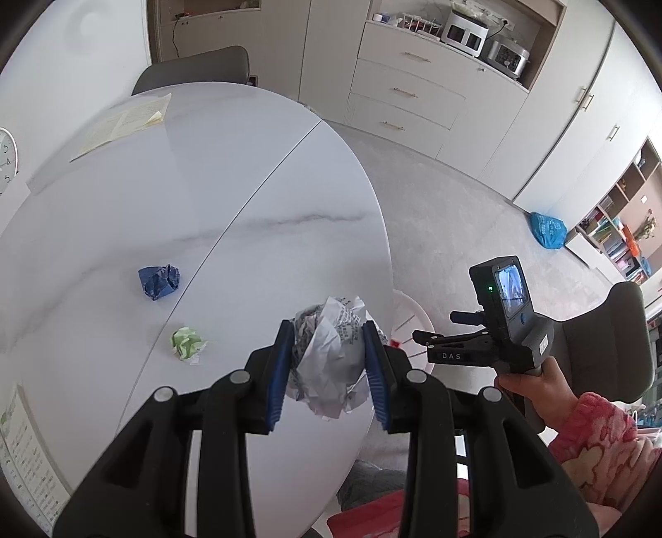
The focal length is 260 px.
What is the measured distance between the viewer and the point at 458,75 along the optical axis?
113.9cm

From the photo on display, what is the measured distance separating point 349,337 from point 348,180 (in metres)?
0.33

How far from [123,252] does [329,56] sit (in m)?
1.85

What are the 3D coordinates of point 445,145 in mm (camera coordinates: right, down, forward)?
(913, -952, 1624)

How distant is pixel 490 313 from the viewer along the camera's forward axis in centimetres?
20.6

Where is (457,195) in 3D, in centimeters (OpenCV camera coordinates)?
(96.7, -54.9, 163.9)

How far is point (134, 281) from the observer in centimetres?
25.8

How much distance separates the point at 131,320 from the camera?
234 millimetres

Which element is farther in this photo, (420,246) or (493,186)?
(493,186)

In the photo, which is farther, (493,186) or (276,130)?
(493,186)

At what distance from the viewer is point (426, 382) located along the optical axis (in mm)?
72

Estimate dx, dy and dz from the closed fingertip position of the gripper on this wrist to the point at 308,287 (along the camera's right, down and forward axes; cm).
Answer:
(-2.0, -1.5, 16.0)

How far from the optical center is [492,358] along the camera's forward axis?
0.20 m

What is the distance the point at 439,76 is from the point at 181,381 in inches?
76.33

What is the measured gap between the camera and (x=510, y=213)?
169.4 centimetres

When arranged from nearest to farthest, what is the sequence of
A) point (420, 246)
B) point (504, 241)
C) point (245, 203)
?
point (245, 203) → point (420, 246) → point (504, 241)

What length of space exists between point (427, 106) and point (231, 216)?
1.76 m

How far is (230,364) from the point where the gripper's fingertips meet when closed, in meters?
0.16

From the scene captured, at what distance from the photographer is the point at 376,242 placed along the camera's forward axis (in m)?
0.34

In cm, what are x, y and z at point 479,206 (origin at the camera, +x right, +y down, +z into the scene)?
(115.8, -47.6, 163.1)

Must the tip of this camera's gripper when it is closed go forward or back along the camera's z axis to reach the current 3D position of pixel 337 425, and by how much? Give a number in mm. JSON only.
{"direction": "forward", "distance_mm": 89}

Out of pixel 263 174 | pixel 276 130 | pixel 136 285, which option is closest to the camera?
pixel 136 285

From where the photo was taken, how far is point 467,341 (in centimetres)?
23.5

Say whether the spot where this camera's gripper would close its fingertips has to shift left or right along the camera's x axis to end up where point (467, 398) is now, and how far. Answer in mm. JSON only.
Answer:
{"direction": "right", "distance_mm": 47}

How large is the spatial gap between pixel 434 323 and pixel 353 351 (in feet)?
3.76

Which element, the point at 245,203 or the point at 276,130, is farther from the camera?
the point at 276,130

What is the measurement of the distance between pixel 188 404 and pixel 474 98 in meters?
1.97
